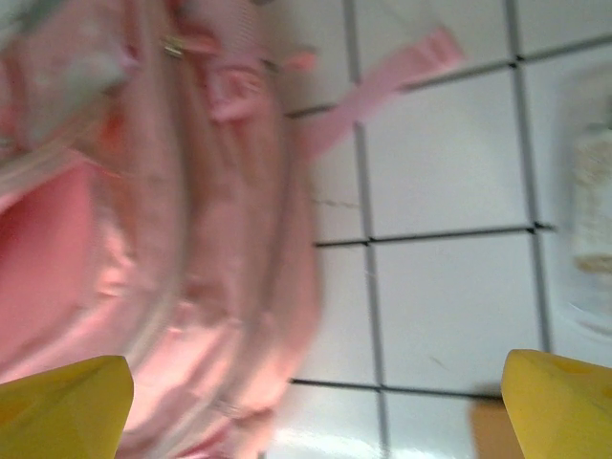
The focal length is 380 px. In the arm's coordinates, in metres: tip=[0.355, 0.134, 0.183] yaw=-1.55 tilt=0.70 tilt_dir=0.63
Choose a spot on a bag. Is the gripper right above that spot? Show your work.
Bag: pixel (192, 240)
Going straight down, the gripper lands at: (425, 307)
Offset right in the picture ~ -0.110 m
Offset up in the picture ~ 0.042 m
Picture right, in the arm's axes = (cos(yaw), sin(yaw)) = (cos(-1.55), sin(-1.55)) = (0.021, -1.000)
Picture up, in the arm's axes = (-sin(yaw), cos(yaw)) = (1.000, 0.021)
Move = offset right * picture right + offset up * picture up = -0.110 * (0.021, -1.000) + 0.042 * (1.000, 0.021) = (0.040, 0.111) m
Goal = tip + move = (0.355, 0.134) + (0.040, 0.111) = (0.395, 0.245) m
Length of the move = sqrt(0.040**2 + 0.111**2) = 0.118 m
Lined up (within 0.02 m)? 0.118 >= 0.02, so no
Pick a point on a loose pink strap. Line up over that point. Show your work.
Loose pink strap: pixel (382, 86)
Going straight down, the gripper lands at: (425, 307)
Offset right in the picture ~ -0.020 m
Offset up in the picture ~ 0.149 m
Picture right, in the arm's axes = (cos(yaw), sin(yaw)) = (cos(-1.55), sin(-1.55)) = (0.021, -1.000)
Picture up, in the arm's axes = (-sin(yaw), cos(yaw)) = (1.000, 0.021)
Move = offset right * picture right + offset up * picture up = -0.020 * (0.021, -1.000) + 0.149 * (1.000, 0.021) = (0.149, 0.023) m
Goal = tip + move = (0.355, 0.134) + (0.149, 0.023) = (0.504, 0.157) m
Length of the move = sqrt(0.149**2 + 0.023**2) = 0.151 m
Lined up before the move (within 0.02 m)? 0.151 >= 0.02, so no
